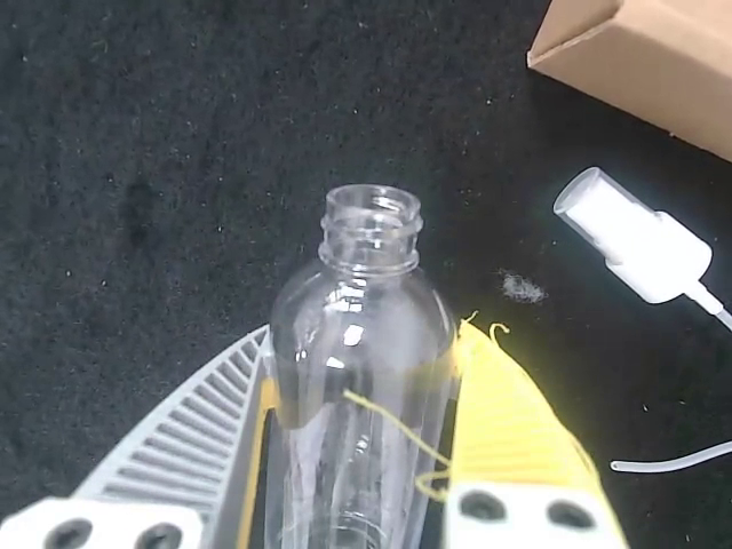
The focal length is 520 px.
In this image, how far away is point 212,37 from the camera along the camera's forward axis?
0.502 ft

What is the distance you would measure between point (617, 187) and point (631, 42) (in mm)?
51

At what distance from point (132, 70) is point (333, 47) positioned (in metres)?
0.060

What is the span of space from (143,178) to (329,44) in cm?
7.0

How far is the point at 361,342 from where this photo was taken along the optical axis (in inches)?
4.32

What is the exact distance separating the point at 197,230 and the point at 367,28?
0.080m

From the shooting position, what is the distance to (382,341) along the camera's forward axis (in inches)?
4.33

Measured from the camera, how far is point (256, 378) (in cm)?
10.9

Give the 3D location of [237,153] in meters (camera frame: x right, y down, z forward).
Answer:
(-0.035, -0.035, 0.158)

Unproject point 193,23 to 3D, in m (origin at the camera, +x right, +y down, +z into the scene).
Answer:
(-0.046, -0.072, 0.152)

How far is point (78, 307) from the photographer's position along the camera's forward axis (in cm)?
16.6

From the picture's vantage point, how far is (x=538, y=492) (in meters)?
0.078

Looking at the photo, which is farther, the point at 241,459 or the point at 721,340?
the point at 721,340

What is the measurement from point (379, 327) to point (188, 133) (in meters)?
0.090

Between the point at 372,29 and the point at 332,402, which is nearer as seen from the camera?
the point at 332,402

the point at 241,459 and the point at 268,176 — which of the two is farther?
the point at 268,176

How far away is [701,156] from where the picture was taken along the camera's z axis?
158 millimetres

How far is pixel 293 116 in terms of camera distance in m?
0.157

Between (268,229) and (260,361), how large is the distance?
0.060 metres

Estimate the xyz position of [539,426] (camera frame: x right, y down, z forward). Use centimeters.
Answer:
(3.4, 2.9, 9.5)

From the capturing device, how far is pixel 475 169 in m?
0.159
